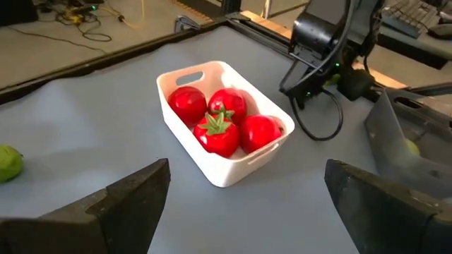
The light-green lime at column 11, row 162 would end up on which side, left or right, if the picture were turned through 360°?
left
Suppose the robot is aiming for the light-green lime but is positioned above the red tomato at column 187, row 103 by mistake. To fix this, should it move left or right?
left
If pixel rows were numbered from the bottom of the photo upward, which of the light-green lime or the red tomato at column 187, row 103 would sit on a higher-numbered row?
the red tomato
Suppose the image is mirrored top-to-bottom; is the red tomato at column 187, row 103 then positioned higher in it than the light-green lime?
no
